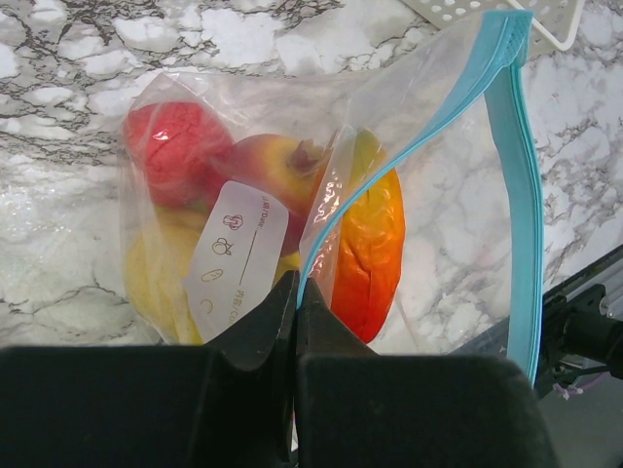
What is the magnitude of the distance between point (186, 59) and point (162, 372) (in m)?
0.291

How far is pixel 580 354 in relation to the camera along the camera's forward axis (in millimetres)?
532

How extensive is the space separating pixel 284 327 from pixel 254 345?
0.044 feet

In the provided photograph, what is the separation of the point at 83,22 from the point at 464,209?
0.384m

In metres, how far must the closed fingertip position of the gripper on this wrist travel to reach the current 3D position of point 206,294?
0.054

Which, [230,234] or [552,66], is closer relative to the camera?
[230,234]

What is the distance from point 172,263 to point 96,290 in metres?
0.074

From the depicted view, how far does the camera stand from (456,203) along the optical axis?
16.58 inches

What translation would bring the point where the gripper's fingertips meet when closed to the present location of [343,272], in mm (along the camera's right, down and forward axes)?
(20, -3, 25)

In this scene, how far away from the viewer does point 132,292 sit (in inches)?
9.98

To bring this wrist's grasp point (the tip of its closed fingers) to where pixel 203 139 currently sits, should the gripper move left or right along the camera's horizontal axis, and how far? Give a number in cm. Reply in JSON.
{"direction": "left", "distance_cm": 6.3}

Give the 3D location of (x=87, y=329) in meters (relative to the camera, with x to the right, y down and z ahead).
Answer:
(-0.158, 0.063, 0.263)

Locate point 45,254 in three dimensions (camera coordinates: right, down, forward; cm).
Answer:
(-17.6, 1.1, 24.7)

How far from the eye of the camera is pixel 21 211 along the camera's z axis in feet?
0.781

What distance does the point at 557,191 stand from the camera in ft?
1.679

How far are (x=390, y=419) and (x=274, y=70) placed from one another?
0.316 meters

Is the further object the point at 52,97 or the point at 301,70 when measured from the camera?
the point at 301,70

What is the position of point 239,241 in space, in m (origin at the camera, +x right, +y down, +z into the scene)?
(-0.035, 0.001, 0.178)

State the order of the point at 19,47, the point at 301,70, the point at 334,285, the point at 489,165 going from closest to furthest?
the point at 334,285
the point at 19,47
the point at 301,70
the point at 489,165

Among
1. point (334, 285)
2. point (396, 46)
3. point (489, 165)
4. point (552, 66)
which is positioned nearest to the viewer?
point (334, 285)

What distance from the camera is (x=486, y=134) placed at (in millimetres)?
432

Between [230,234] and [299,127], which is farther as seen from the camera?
[299,127]

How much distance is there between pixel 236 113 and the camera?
29.5 cm

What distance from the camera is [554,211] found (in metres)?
0.513

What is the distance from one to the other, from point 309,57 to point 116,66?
0.488 feet

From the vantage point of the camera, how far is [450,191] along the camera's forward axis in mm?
415

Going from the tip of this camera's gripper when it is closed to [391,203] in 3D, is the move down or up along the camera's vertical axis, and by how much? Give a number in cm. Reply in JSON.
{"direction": "up", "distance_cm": 3.5}
